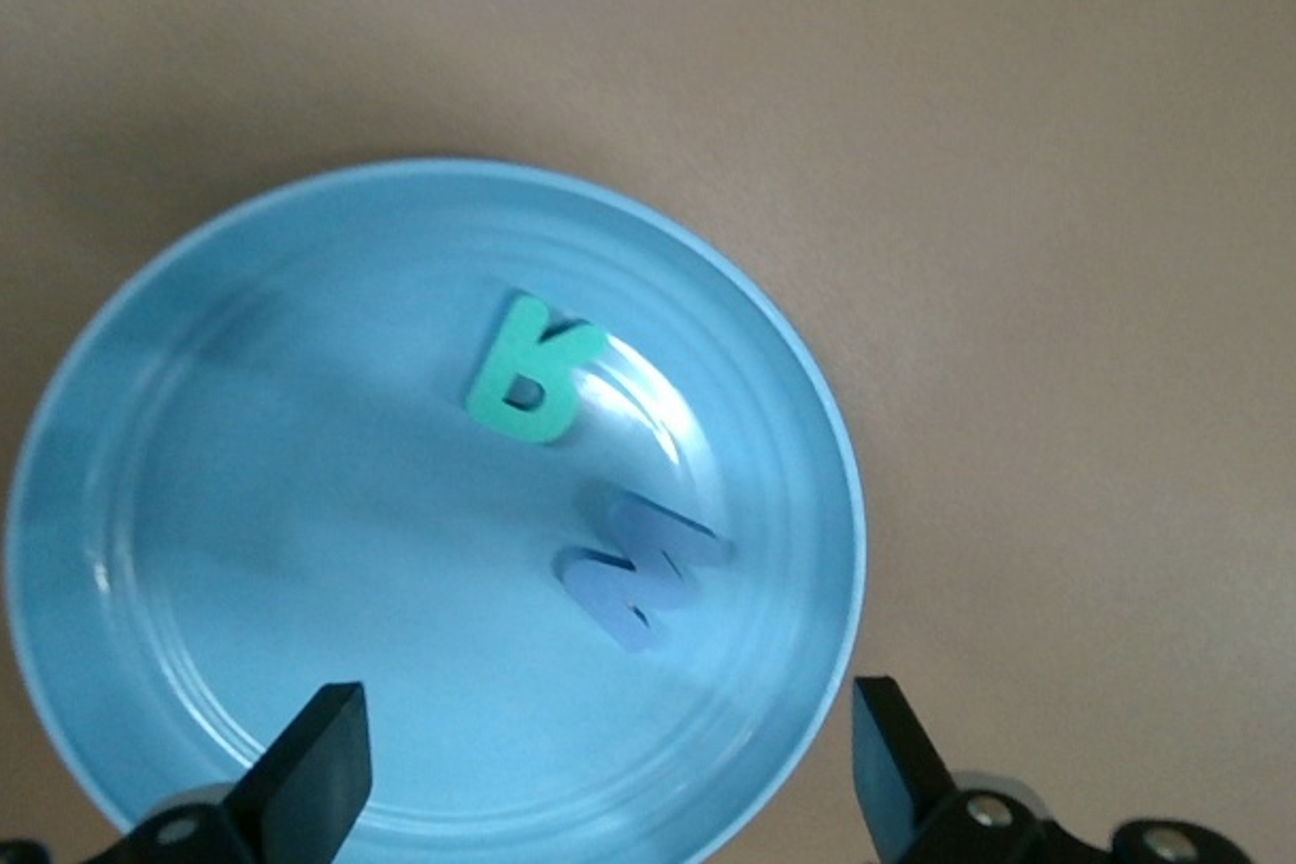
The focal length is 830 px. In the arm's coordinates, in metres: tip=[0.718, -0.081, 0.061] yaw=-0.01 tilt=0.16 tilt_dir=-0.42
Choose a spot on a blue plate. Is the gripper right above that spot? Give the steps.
Blue plate: at (835, 452)
Where the gripper would land: (594, 583)
Error right in the image: about 0.059 m
Error up in the image: about 0.036 m
Image right, in the arm's axes = (cos(yaw), sin(yaw)) = (cos(-0.01), sin(-0.01)) = (1.000, -0.010)
Image up, in the arm's axes = (-sin(yaw), cos(yaw)) = (0.010, 1.000)
Move = error right * image right + error up * image up = 0.059 * (1.000, -0.010) + 0.036 * (0.010, 1.000) = (0.059, 0.035) m
Goal = tip + move = (0.718, -0.081) + (0.059, 0.035) = (0.777, -0.046) m
Distance to move = sqrt(0.059^2 + 0.035^2) = 0.069 m
Lined up (within 0.02 m)? 0.069 >= 0.02, so no
